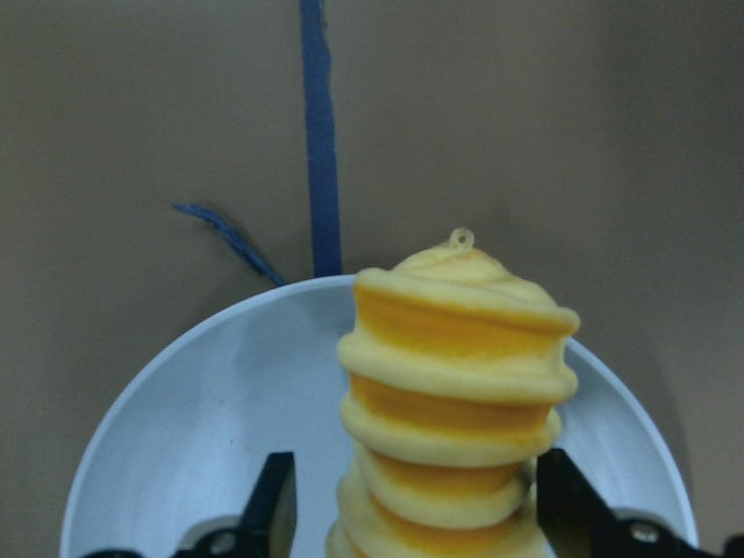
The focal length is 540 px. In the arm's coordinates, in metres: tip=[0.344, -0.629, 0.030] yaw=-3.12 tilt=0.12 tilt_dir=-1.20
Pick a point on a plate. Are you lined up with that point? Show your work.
Plate: at (249, 386)
Spot straight below the gripper: (414, 473)
Gap right in the image ~ -0.056 m
Gap up in the image ~ 0.022 m
Image right, in the arm's axes = (cos(yaw), sin(yaw)) = (cos(-3.12), sin(-3.12)) = (-1.000, -0.022)
Image up, in the arm's axes = (-sin(yaw), cos(yaw)) = (0.022, -1.000)
Move = gap right * image right + gap up * image up = -0.056 * (-1.000, -0.022) + 0.022 * (0.022, -1.000) = (0.056, -0.021) m
New position = tip + move = (0.344, -0.629) + (0.056, -0.021) = (0.400, -0.650) m
Distance to move = sqrt(0.056**2 + (-0.021)**2) = 0.060 m
Lined up (within 0.02 m)? 0.060 >= 0.02, so no
